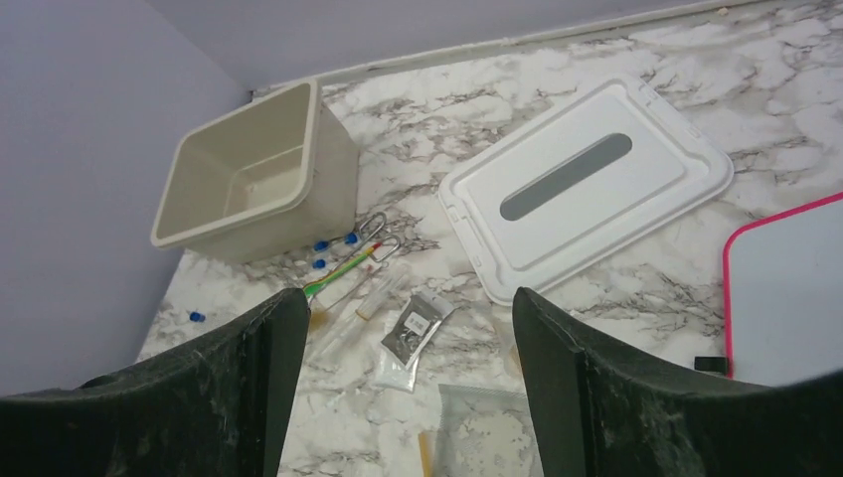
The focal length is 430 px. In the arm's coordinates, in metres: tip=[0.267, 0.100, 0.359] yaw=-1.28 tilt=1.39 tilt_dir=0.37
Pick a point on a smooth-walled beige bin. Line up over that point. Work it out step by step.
Smooth-walled beige bin: at (290, 204)
Spot straight below the gripper: (573, 411)
Gap right in the image ≈ -0.274 m
Gap up in the image ≈ 0.241 m
Image right, in the arm's axes = (cos(yaw), sin(yaw)) = (cos(-1.28), sin(-1.28)) = (0.287, -0.958)
Image up, in the arm's axes = (-sin(yaw), cos(yaw)) = (0.958, 0.287)
Move = gap right × image right + gap up × image up = -0.274 × (0.287, -0.958) + 0.241 × (0.958, 0.287) = (0.152, 0.332) m
New position = tip + move = (0.267, 0.100) + (0.152, 0.332) = (0.419, 0.432) m
Length of the move = √(0.152² + 0.332²) = 0.365 m
Already lined up (within 0.02 m)? 0.365 ≥ 0.02, so no
